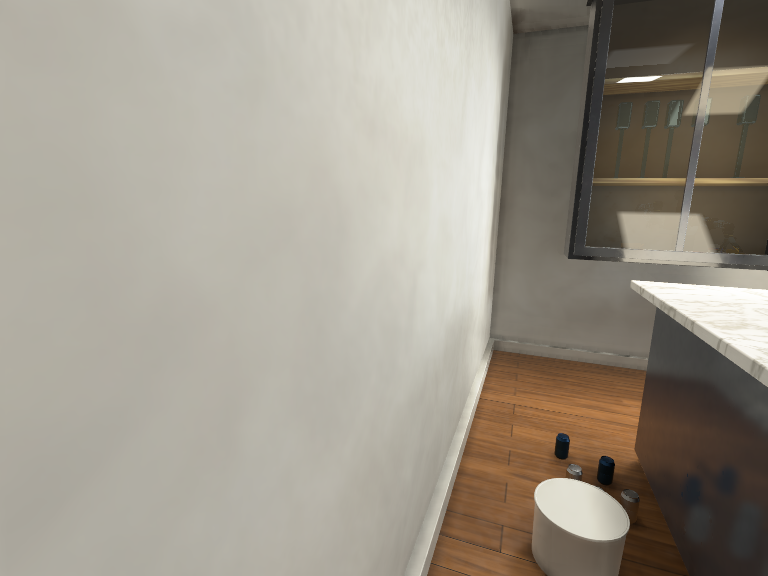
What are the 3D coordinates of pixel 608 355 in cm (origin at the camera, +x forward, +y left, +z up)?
(337.0, -189.4, -57.0)

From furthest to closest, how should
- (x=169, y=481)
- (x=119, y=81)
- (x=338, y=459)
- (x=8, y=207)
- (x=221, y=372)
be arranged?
(x=338, y=459) > (x=221, y=372) > (x=169, y=481) > (x=119, y=81) > (x=8, y=207)

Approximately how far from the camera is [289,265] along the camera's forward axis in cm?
50.4

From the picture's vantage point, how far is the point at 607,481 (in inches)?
72.91

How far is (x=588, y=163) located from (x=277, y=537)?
269.8 centimetres

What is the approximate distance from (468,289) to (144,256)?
1890 millimetres

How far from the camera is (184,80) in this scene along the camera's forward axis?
13.11 inches

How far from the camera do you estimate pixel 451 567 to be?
141.0cm

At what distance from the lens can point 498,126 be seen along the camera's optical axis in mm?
2817

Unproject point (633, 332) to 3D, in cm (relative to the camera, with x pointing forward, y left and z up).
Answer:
(334.8, -209.2, -37.3)

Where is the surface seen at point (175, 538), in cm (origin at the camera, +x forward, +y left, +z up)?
(36.8, 19.2, -23.1)

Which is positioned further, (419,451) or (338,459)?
(419,451)

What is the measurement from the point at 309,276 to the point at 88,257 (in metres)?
0.297

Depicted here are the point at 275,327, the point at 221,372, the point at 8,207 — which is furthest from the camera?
the point at 275,327

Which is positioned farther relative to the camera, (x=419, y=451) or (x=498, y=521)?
(x=498, y=521)

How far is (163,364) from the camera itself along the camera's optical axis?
338mm

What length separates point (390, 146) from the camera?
2.651ft

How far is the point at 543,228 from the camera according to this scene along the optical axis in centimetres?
345.5

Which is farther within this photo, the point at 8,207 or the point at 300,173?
the point at 300,173

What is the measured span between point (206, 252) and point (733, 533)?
1523 millimetres

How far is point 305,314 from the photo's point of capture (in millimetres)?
551

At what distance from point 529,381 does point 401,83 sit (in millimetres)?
2680

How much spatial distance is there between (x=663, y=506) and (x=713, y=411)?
1.947ft
